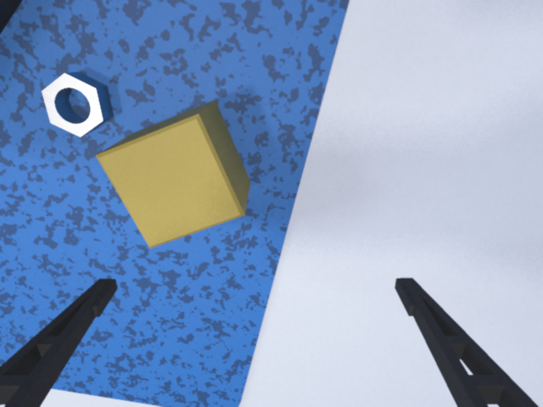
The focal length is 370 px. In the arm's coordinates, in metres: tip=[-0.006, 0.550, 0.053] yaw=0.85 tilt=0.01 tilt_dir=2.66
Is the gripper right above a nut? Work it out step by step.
Nut: pixel (64, 109)
Spot straight below the gripper: (259, 230)
Offset right in the image ≈ -0.072 m
Offset up in the image ≈ 0.053 m
Image right, in the arm's axes = (cos(yaw), sin(yaw)) = (cos(0.85), sin(0.85)) = (0.660, 0.751)
Image up, in the arm's axes = (-sin(yaw), cos(yaw)) = (-0.751, 0.660)
Move = offset right × image right + offset up × image up = -0.072 × (0.660, 0.751) + 0.053 × (-0.751, 0.660) = (-0.087, -0.019) m
Goal = tip + move = (-0.006, 0.550) + (-0.087, -0.019) = (-0.093, 0.531) m
Distance to move = √((-0.087)² + (-0.019)²) = 0.089 m
Lined up (within 0.02 m)? 0.089 ≥ 0.02, so no
